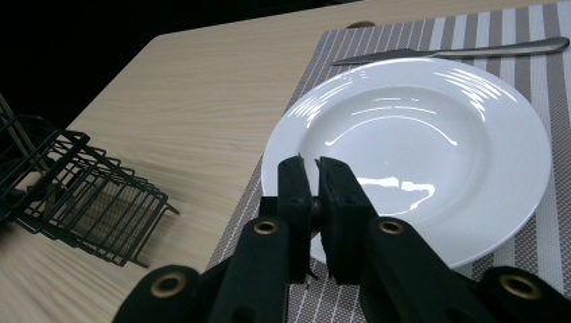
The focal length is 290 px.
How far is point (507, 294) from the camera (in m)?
0.05
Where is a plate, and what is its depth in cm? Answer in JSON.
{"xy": [435, 132], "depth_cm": 26.0}
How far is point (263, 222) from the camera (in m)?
0.07
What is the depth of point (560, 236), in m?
0.19
